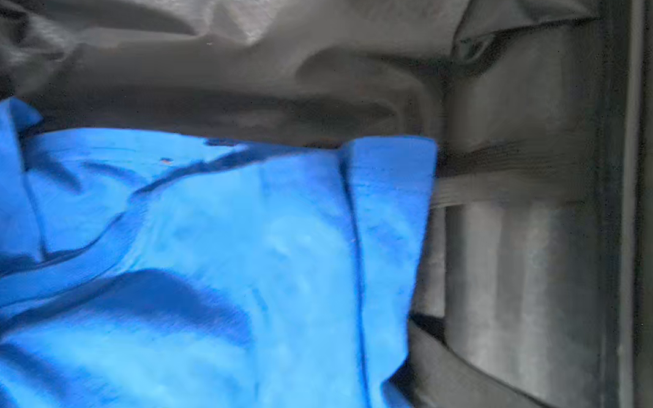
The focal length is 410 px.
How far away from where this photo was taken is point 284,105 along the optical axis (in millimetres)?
217

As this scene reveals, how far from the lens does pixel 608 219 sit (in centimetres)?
12.5

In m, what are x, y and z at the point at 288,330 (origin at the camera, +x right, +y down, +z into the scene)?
(-0.016, 0.047, 0.164)

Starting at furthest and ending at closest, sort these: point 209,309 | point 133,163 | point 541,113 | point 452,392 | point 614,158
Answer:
point 133,163, point 209,309, point 452,392, point 541,113, point 614,158

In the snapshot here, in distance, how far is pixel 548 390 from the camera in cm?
14.9

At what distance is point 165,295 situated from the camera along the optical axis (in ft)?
0.63

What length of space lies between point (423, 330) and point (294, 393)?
59 millimetres

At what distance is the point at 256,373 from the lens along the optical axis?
0.565 feet

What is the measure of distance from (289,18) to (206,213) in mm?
103

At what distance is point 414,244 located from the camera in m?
0.15

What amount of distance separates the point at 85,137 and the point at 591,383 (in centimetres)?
24.3

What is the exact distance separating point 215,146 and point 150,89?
78 mm

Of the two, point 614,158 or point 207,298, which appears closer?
point 614,158

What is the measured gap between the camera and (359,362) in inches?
6.18

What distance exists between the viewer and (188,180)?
196 millimetres

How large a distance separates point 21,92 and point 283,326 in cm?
23.4

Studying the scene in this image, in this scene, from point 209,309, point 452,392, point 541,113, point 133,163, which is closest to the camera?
point 541,113

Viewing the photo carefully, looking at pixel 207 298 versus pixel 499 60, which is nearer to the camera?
pixel 499 60

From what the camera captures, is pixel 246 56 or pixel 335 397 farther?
pixel 246 56

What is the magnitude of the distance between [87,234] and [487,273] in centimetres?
19.8

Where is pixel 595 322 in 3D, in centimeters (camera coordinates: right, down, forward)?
(8.1, 3.4, 13.3)

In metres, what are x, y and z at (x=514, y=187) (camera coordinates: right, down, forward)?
(0.064, -0.005, 0.147)

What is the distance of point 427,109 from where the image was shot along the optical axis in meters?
0.18
